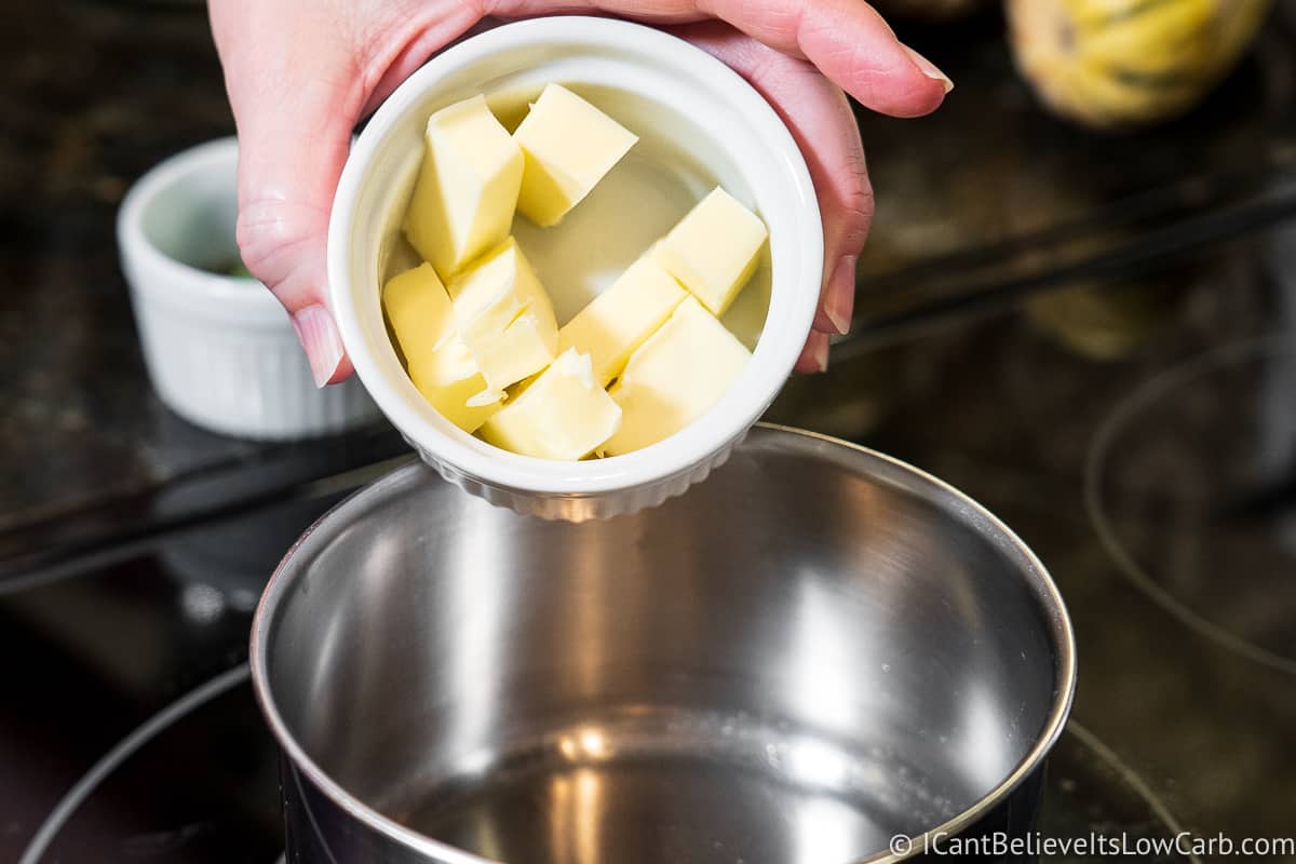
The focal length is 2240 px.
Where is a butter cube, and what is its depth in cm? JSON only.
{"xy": [462, 187], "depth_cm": 40.3}
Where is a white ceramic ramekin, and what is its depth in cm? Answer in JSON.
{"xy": [662, 122], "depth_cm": 42.3}
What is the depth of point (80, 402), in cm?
54.8
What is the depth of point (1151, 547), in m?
0.52
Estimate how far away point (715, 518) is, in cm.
44.8
